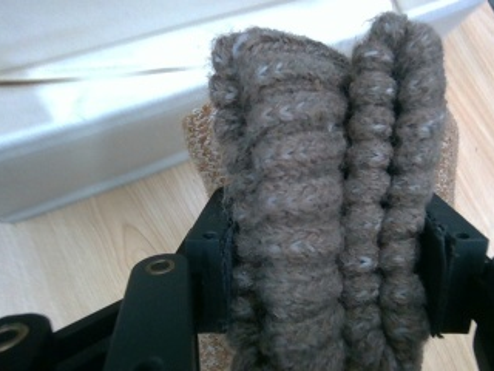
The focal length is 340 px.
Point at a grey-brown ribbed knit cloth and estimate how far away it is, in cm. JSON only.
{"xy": [328, 127], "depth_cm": 7.4}
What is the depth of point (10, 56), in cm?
22.9
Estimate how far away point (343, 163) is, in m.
0.078
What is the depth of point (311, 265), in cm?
7.1
